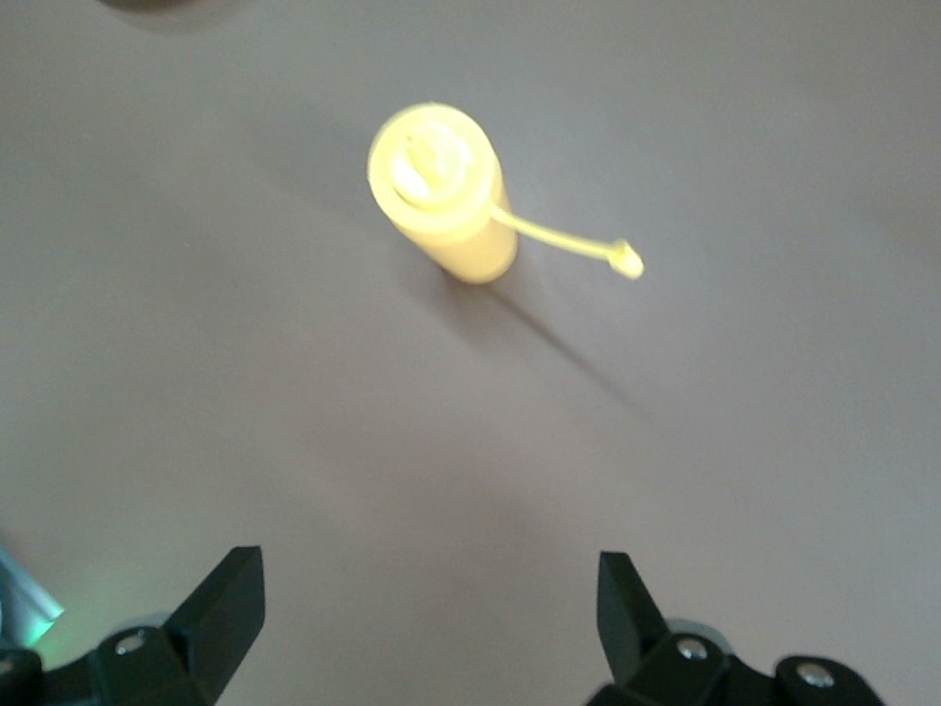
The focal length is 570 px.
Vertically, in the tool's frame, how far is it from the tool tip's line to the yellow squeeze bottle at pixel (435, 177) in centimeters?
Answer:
Nudge it 12.9 centimeters up.
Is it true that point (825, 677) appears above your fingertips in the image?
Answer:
No.
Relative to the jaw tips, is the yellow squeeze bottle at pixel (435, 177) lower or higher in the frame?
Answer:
In the frame, the yellow squeeze bottle at pixel (435, 177) appears higher than the jaw tips.
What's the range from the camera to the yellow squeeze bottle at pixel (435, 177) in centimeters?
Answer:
About 25.9 centimeters.
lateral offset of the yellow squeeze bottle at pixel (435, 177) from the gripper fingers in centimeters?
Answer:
0.6 centimeters left.
